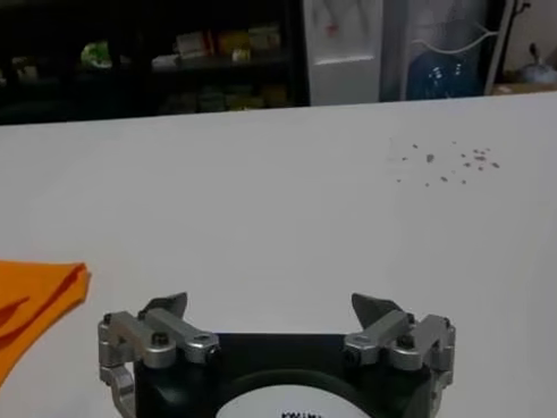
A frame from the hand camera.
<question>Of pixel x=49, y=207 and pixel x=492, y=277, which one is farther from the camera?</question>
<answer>pixel x=49, y=207</answer>
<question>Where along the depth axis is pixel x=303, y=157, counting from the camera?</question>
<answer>51.0 centimetres</answer>
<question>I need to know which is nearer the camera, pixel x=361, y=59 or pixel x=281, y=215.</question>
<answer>pixel x=281, y=215</answer>
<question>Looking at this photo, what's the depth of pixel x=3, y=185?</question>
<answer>56.5 centimetres</answer>
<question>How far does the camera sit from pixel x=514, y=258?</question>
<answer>35.2 centimetres</answer>
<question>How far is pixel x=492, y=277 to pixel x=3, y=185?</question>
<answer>67.6 centimetres</answer>
